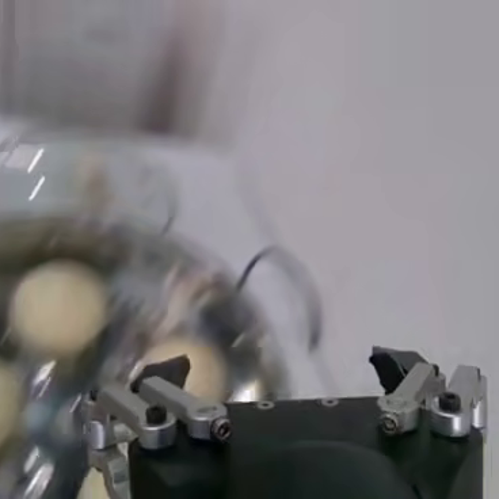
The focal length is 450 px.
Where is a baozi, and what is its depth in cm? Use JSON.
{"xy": [57, 305], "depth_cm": 36.4}
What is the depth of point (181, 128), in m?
1.214
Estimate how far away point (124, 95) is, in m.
1.098
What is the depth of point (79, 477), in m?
0.317
